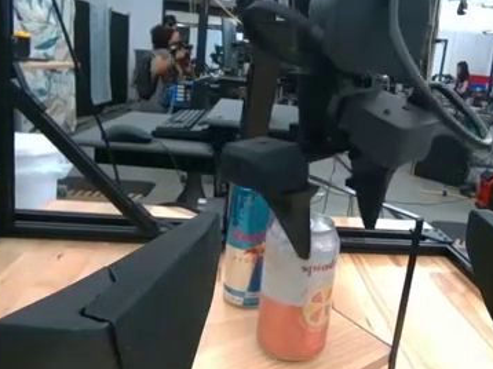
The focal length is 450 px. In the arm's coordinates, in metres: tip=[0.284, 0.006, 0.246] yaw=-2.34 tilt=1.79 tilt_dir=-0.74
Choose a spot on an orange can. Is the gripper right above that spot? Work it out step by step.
Orange can: pixel (296, 278)
Where the gripper would land: below the image
Error right in the image ~ -0.003 m
Error up in the image ~ 0.256 m
Image right, in the arm's axes = (cos(yaw), sin(yaw)) = (cos(-2.34), sin(-2.34)) = (-0.696, -0.718)
Image up, in the arm's axes = (-sin(yaw), cos(yaw)) = (0.718, -0.696)
Move = error right * image right + error up * image up = -0.003 * (-0.696, -0.718) + 0.256 * (0.718, -0.696) = (0.186, -0.176) m
New position = tip + move = (0.284, 0.006) + (0.186, -0.176) = (0.470, -0.170) m
Distance to move = sqrt(0.186**2 + (-0.176)**2) = 0.256 m
Lined up (within 0.02 m)? 0.256 >= 0.02, so no
